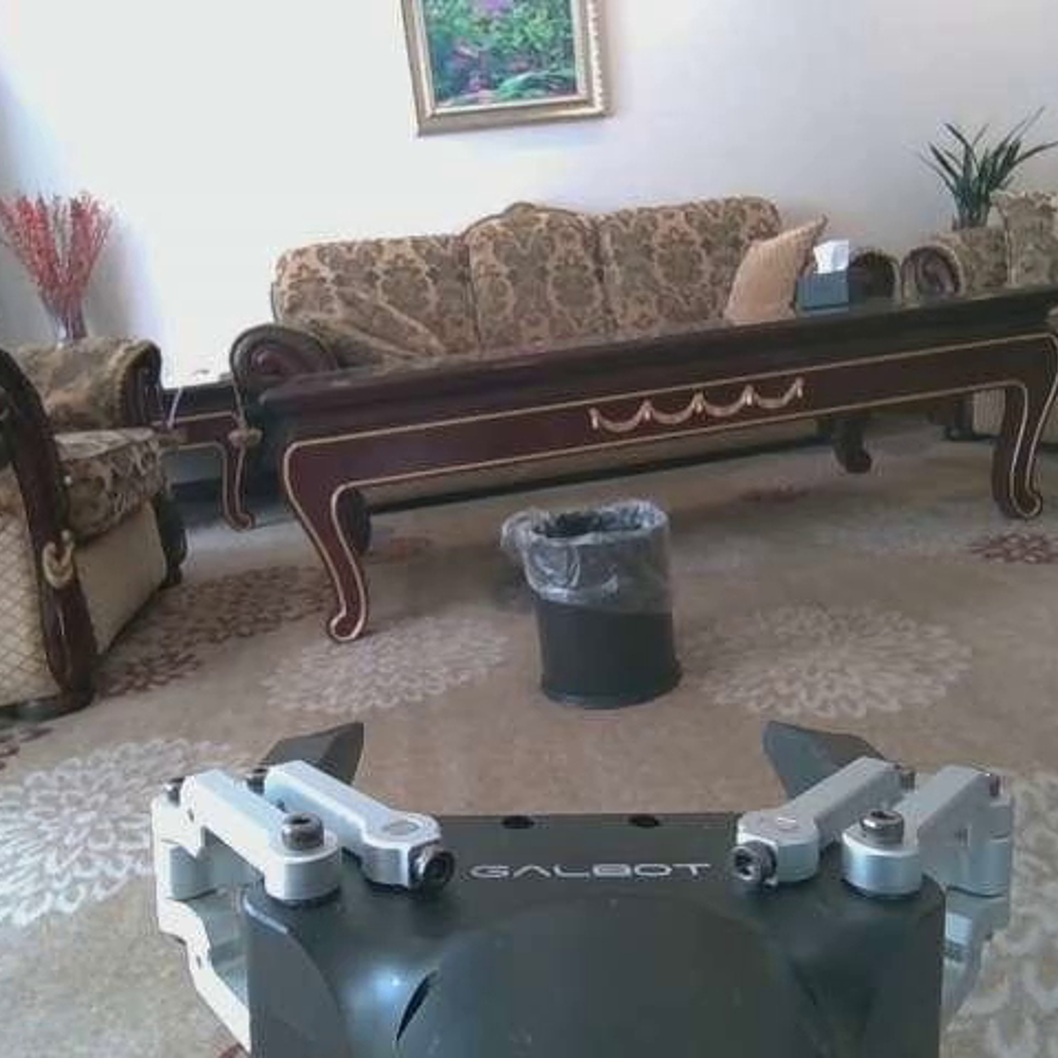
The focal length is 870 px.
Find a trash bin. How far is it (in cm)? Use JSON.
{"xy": [607, 602], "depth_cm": 126.2}
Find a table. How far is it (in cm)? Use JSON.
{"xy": [691, 397], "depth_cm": 175.9}
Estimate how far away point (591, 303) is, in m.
3.471
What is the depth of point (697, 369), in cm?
174.6
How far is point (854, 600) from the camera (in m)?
1.610
